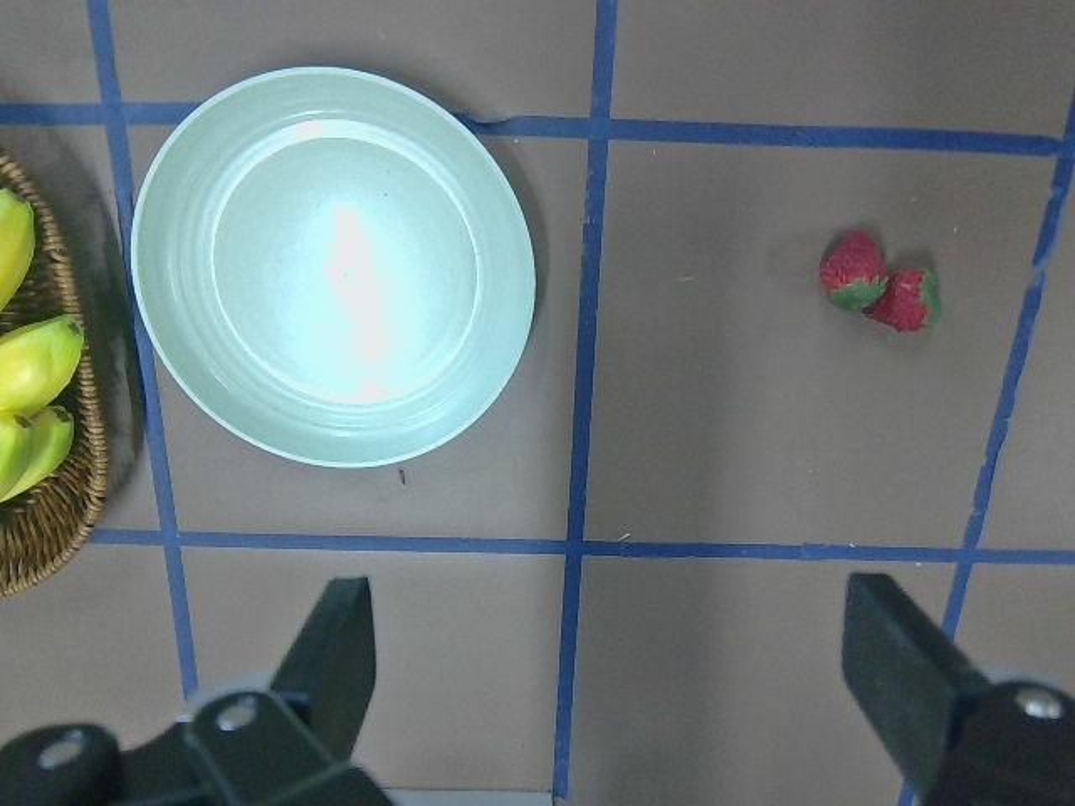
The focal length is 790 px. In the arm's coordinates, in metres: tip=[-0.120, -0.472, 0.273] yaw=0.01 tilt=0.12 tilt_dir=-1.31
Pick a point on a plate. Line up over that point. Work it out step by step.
Plate: pixel (333, 256)
Where the gripper would land: (567, 310)
Offset right in the picture ≈ -0.119 m
Offset up in the picture ≈ 0.032 m
Picture right, in the arm's axes = (cos(yaw), sin(yaw)) = (cos(0.01), sin(0.01)) = (1.000, 0.010)
Picture up, in the arm's axes = (-sin(yaw), cos(yaw)) = (-0.010, 1.000)
Move = offset right × picture right + offset up × picture up = -0.119 × (1.000, 0.010) + 0.032 × (-0.010, 1.000) = (-0.119, 0.031) m
Goal = tip + move = (-0.120, -0.472) + (-0.119, 0.031) = (-0.239, -0.441) m
Length of the move = √((-0.119)² + 0.031²) = 0.123 m
Lined up to begin with (within 0.02 m)? 0.123 ≥ 0.02, so no
